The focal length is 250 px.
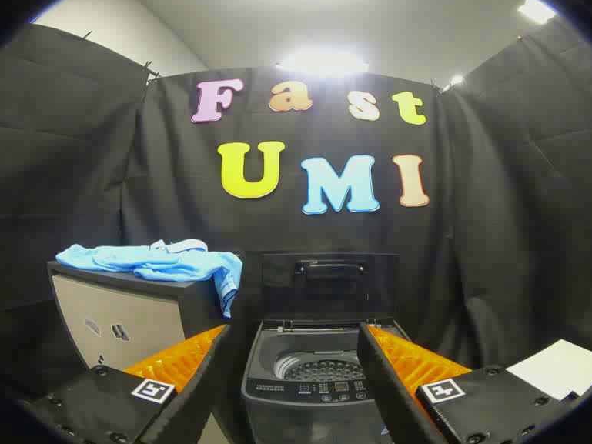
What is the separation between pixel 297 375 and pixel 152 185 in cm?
106.5

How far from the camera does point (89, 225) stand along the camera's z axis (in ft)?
2.61

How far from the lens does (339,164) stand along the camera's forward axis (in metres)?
1.14

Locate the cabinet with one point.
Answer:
[125,312]

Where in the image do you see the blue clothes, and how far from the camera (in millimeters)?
[156, 261], 368 millimeters

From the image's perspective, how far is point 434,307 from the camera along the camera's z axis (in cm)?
107.8

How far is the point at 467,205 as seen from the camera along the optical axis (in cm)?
97.3

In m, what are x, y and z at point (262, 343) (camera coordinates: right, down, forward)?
(-0.082, 0.329, 0.529)

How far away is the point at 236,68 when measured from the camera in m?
1.19

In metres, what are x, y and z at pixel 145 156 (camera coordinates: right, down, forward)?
(-0.719, -0.366, 1.018)

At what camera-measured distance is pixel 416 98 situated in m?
1.18

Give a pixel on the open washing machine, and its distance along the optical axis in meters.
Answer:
(312, 397), 0.378 meters

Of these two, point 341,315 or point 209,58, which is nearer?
point 341,315

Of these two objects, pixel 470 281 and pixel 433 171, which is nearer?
pixel 470 281

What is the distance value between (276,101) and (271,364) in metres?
1.31

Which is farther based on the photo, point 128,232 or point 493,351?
point 128,232

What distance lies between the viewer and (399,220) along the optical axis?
43.51 inches

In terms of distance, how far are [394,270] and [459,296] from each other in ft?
2.54

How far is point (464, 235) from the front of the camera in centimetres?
96.5

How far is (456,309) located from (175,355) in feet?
4.43
